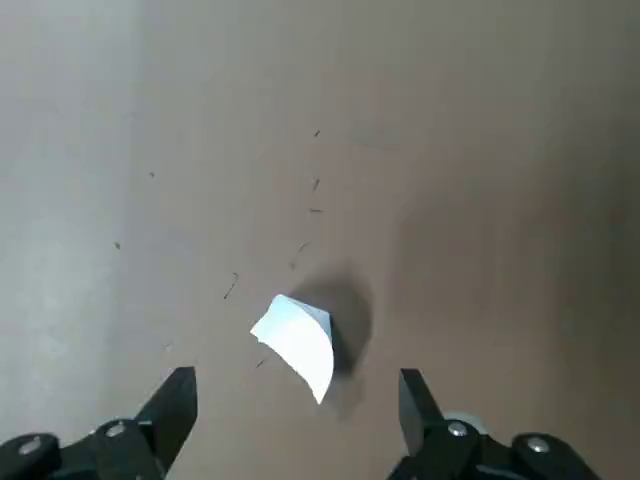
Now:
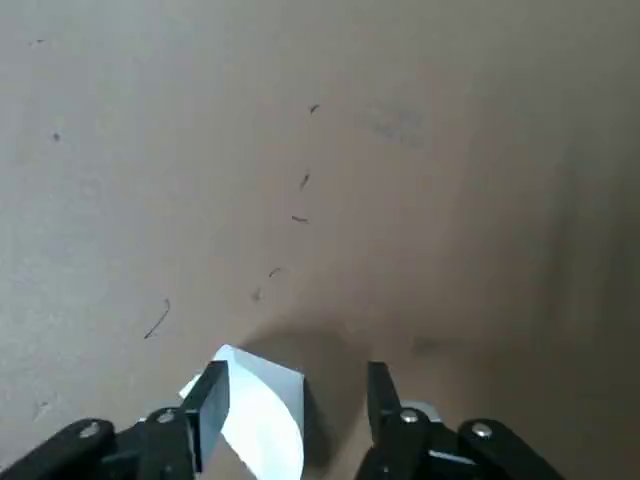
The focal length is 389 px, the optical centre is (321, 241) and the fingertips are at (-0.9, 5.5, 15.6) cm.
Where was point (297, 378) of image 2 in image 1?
[326, 315]
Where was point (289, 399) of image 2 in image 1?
[321, 324]
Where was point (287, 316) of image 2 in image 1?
[314, 275]
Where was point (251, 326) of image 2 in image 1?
[291, 284]
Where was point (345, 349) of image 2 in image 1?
[356, 294]
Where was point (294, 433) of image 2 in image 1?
[328, 348]
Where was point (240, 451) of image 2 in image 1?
[290, 360]
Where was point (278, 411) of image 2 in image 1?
[317, 333]
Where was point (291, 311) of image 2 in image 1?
[316, 271]
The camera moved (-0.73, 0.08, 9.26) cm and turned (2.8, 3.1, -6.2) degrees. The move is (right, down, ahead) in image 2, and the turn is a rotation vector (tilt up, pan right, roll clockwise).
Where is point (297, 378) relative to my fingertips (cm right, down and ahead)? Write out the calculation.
Match in image 1: (326, 315)
Lens distortion: small
Corrected for the turn = (326, 315) rotated by (-2.8, -3.1, 6.2) degrees = (296, 334)
Shift in y = 334 - 378 = -44 px
Pixels from centre = 334 - 241 = 93 px
Depth = (focal length * move down - pixels from centre * move ahead) / shift = (389 * 0.08 - 93 * 9.26) / (-44) = (31.12 - 861.18) / (-44) = -830.06 / (-44) = 18.9 cm
Right of the camera = (x - centre x) * depth / focal length = (297 - 321) * 18.9 / 389 = -1.2 cm
Down from the camera = (y - centre y) * depth / focal length = (378 - 241) * 18.9 / 389 = 6.7 cm
From the fingertips = (right, down, depth) - fingertips = (-1.2, 6.7, 18.9) - (-0.9, 5.5, 15.6) = (-0.3, 1.2, 3.3) cm
Between the fingers? no
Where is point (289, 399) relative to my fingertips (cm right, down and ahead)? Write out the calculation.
Match in image 1: (321, 324)
Lens distortion: small
Corrected for the turn = (321, 324) rotated by (-2.8, -3.1, 6.2) degrees = (290, 343)
Shift in y = 343 - 399 = -56 px
Pixels from centre = 343 - 241 = 102 px
Depth = (focal length * move down - pixels from centre * move ahead) / shift = (389 * 0.08 - 102 * 9.26) / (-56) = (31.12 - 944.52) / (-56) = -913.4 / (-56) = 16.3 cm
Right of the camera = (x - centre x) * depth / focal length = (289 - 321) * 16.3 / 389 = -1.3 cm
Down from the camera = (y - centre y) * depth / focal length = (399 - 241) * 16.3 / 389 = 6.6 cm
From the fingertips = (right, down, depth) - fingertips = (-1.3, 6.6, 16.3) - (-0.9, 5.5, 15.6) = (-0.4, 1.1, 0.7) cm
Between the fingers? maybe
